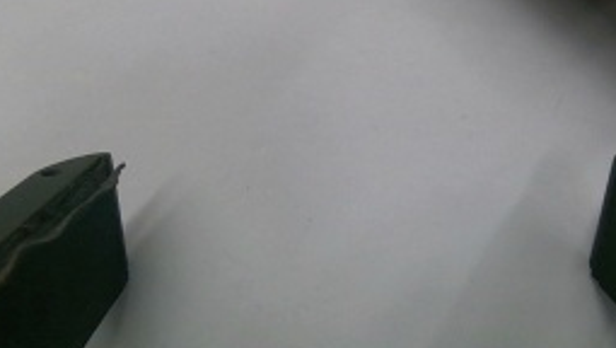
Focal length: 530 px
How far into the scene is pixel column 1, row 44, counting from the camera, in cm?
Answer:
12.4 centimetres
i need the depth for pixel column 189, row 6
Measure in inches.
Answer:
5.0 inches
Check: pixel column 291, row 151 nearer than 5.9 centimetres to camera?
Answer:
no
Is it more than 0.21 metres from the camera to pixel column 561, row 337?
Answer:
no
